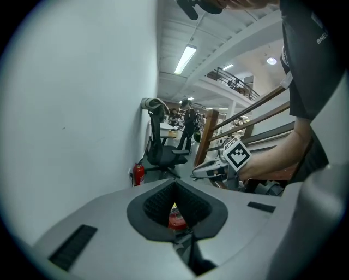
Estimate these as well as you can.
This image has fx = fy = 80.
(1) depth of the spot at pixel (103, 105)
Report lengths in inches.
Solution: 11.9 in
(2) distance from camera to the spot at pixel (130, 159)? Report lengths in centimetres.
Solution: 83.5 cm
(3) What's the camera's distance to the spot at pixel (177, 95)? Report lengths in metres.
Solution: 4.838 m
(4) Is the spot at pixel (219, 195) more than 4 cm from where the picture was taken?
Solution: yes
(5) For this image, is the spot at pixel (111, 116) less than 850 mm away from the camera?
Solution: yes
